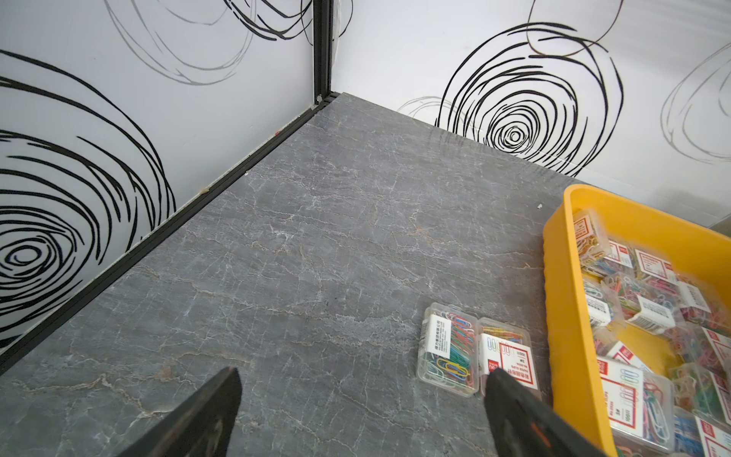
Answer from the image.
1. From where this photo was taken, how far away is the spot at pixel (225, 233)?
Somewhere near 30.6 centimetres.
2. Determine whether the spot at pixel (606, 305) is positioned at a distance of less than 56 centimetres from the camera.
yes
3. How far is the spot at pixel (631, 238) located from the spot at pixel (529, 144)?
Somewhere around 25.3 centimetres.
